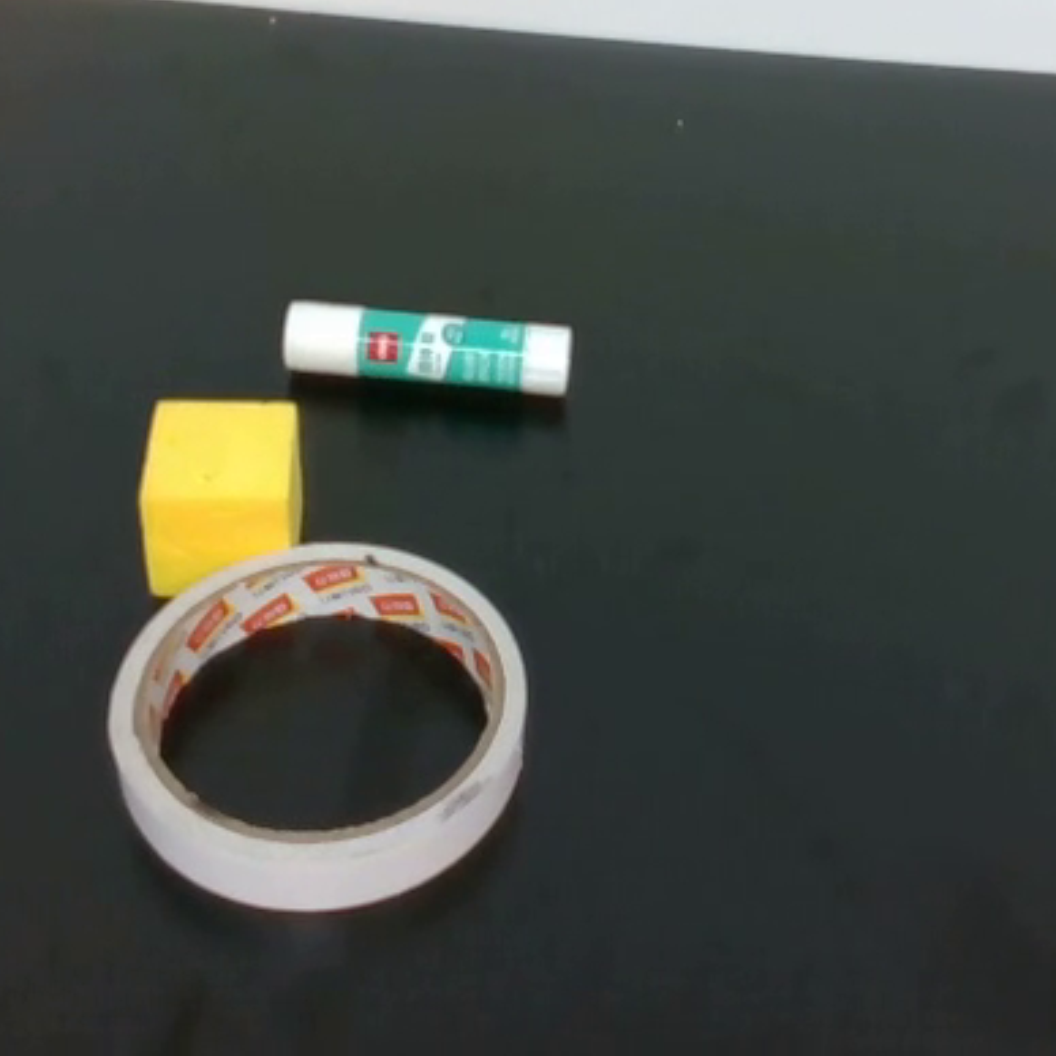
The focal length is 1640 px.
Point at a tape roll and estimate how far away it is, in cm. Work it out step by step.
Position in the image: (251, 864)
Opposite edges: (110, 728), (523, 728)
Size in the image = 523 - 110 = 413 px
Actual size: about 9.5 cm
Distance = focal length * actual size / size in the image = 1640 * 9.5 / 413 = 37.7 cm
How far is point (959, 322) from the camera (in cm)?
56.8
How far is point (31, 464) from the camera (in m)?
0.472
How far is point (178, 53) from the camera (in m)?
0.650
